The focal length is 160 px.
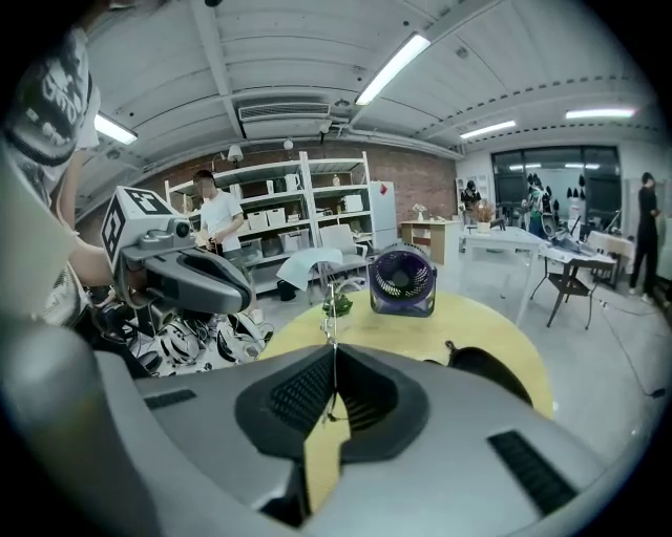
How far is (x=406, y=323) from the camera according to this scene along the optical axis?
1.166 ft

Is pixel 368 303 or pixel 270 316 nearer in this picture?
pixel 368 303

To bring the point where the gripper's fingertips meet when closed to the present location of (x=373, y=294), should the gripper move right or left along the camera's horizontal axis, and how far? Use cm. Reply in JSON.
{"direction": "right", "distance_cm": 11.0}

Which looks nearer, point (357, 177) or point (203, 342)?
point (203, 342)

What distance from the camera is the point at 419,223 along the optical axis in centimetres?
285.4

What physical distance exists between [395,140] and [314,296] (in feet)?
11.07

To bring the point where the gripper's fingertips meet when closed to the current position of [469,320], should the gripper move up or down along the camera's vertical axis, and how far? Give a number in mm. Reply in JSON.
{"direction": "down", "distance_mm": 80}

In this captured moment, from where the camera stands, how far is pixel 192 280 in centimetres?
10.8

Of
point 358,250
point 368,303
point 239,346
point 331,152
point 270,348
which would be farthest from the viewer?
point 331,152

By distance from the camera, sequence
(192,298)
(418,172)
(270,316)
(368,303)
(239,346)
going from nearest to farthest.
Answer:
1. (192,298)
2. (368,303)
3. (239,346)
4. (270,316)
5. (418,172)

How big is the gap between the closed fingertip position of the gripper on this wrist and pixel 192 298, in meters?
0.12

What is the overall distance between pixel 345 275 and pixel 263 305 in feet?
4.19

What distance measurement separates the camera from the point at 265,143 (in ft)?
7.16

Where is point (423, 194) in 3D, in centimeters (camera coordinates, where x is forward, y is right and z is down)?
(352.0, 222.1, -180.3)

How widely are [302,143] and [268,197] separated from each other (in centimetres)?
144.7

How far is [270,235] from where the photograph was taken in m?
2.31

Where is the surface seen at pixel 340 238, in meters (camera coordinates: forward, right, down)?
(2.275, 0.069, -0.392)

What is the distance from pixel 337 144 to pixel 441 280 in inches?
120.53

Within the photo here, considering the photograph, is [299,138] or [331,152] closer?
[299,138]

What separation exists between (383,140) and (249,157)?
8.461 feet

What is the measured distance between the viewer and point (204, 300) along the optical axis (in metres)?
0.11

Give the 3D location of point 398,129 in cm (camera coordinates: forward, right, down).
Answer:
(275.2, 139.4, -304.3)

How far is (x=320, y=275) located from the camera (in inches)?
94.07

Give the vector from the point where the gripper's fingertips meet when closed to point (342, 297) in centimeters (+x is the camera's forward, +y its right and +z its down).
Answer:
(27.2, 2.4, 2.4)

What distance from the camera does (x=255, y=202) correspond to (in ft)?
6.73

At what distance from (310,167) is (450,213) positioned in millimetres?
4194

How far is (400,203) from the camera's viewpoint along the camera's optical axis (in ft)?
11.04
